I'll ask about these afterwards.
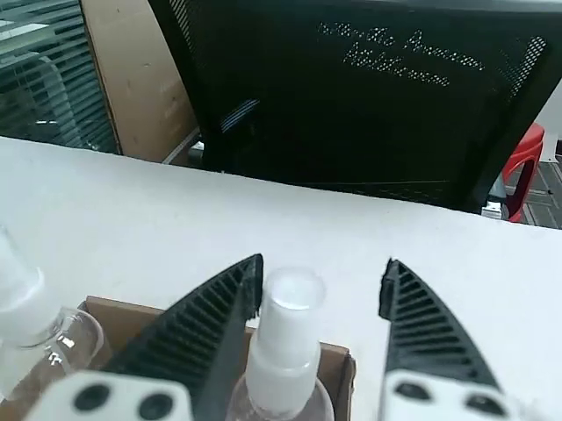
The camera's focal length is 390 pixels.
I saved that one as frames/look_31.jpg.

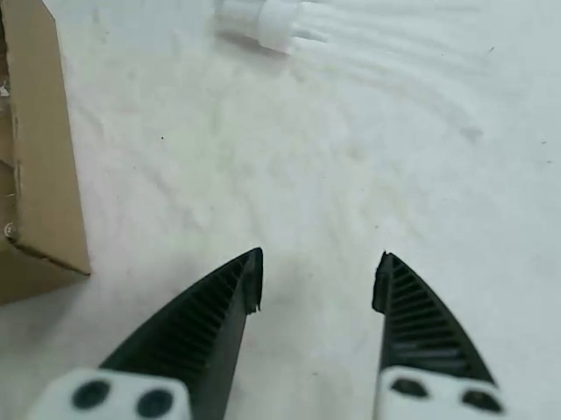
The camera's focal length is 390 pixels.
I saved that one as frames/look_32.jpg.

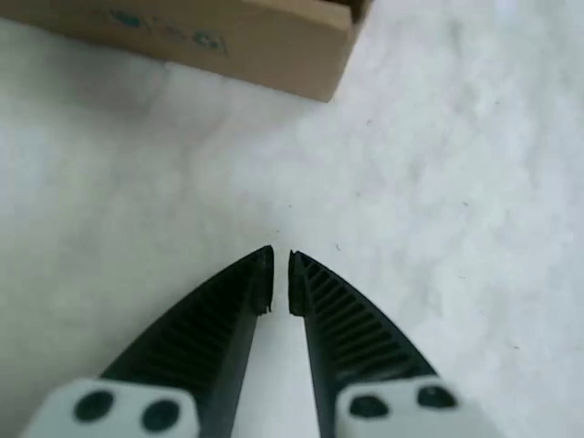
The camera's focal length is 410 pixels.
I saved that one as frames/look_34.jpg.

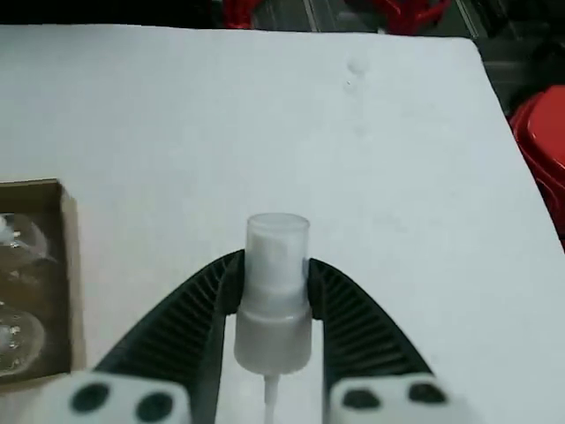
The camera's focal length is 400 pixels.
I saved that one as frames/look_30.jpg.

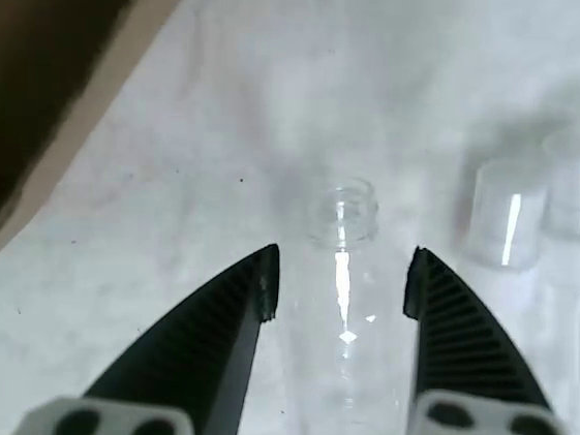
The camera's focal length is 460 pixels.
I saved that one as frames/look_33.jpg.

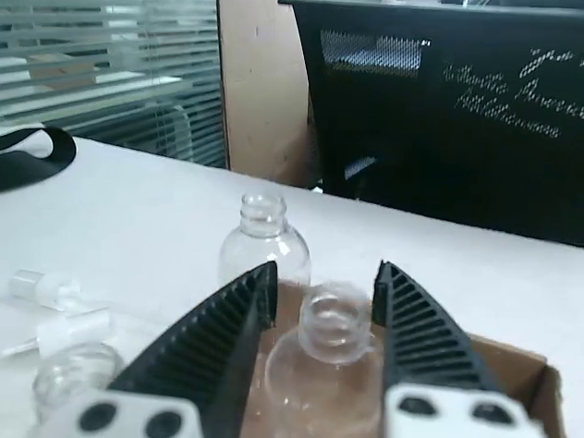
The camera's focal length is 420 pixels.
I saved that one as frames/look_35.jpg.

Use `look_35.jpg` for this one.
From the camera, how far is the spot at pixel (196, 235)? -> 37.6 cm.
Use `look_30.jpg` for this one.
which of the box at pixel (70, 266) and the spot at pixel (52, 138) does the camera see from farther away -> The spot at pixel (52, 138).
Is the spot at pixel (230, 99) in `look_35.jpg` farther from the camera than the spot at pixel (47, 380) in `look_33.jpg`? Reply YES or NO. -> YES.
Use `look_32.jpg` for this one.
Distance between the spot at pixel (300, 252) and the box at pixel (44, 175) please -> 11.1 cm.
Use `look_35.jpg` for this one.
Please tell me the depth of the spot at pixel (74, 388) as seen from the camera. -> 22.3 cm.
